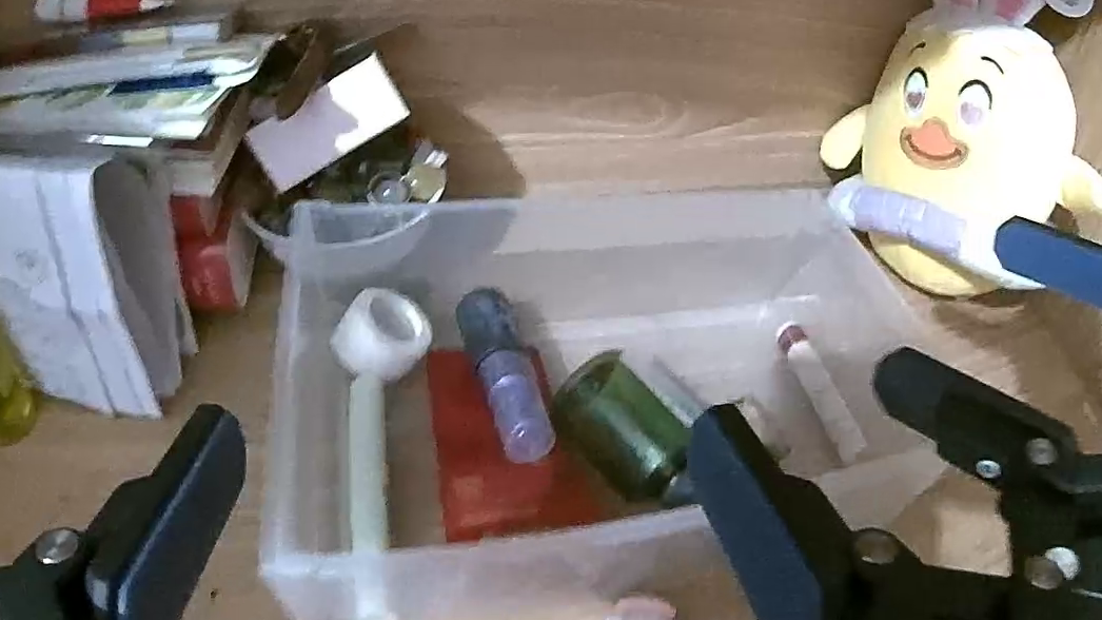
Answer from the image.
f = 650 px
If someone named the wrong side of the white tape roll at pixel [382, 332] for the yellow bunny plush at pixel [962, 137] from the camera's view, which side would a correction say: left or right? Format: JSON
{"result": "right"}
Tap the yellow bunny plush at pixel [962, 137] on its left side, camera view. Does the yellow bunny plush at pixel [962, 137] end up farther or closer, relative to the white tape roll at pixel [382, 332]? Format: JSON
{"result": "farther"}
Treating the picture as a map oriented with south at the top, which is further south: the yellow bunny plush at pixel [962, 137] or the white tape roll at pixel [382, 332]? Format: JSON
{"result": "the yellow bunny plush"}
